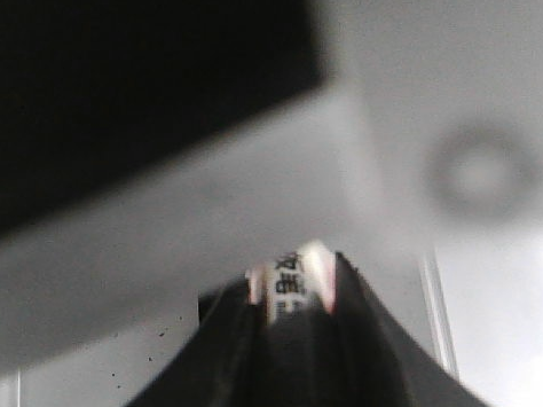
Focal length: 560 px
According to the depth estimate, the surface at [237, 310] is 100 millimeters from the camera.
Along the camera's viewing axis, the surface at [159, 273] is 170 millimeters out.
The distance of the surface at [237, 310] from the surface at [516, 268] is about 293 millimeters.
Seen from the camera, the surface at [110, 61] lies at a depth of 105 millimeters.
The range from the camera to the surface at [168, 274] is 171 millimeters.
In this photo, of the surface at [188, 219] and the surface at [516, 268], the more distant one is the surface at [516, 268].
